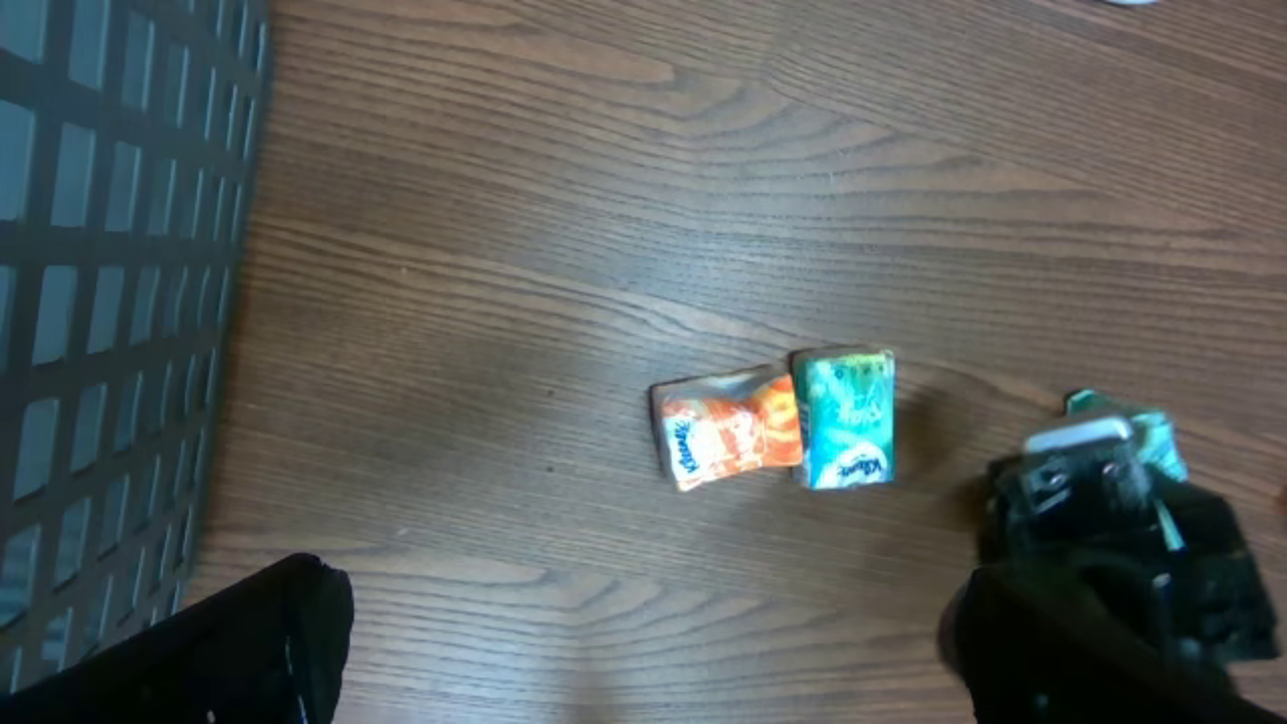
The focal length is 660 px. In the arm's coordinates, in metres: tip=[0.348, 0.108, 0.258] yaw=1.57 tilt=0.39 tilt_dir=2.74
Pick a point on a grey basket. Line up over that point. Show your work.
Grey basket: pixel (131, 73)
Going straight down, the gripper lands at: (568, 375)
Error right in the image ≈ -0.130 m
Error up in the image ≈ 0.106 m
Image right, in the arm's axes = (cos(yaw), sin(yaw)) = (cos(1.57), sin(1.57)) = (0.001, 1.000)
Image up, in the arm's axes = (-sin(yaw), cos(yaw)) = (-1.000, 0.001)
Move = error right × image right + error up × image up = -0.130 × (0.001, 1.000) + 0.106 × (-1.000, 0.001) = (-0.106, -0.130) m
Goal = tip + move = (0.348, 0.108) + (-0.106, -0.130) = (0.242, -0.022) m
Length of the move = √((-0.106)² + (-0.130)²) = 0.168 m
Lined up before the move (within 0.02 m)? 0.168 ≥ 0.02, so no
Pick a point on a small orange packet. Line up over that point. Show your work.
Small orange packet: pixel (726, 415)
Going straight down, the gripper lands at: (568, 375)
Error right in the image ≈ 0.081 m
Error up in the image ≈ -0.017 m
Image right, in the arm's axes = (cos(yaw), sin(yaw)) = (cos(1.57), sin(1.57)) = (0.001, 1.000)
Image up, in the arm's axes = (-sin(yaw), cos(yaw)) = (-1.000, 0.001)
Move = error right × image right + error up × image up = 0.081 × (0.001, 1.000) + (-0.017) × (-1.000, 0.001) = (0.017, 0.081) m
Goal = tip + move = (0.348, 0.108) + (0.017, 0.081) = (0.365, 0.189) m
Length of the move = √(0.017² + 0.081²) = 0.083 m
Lined up before the move (within 0.02 m)? 0.083 ≥ 0.02, so no
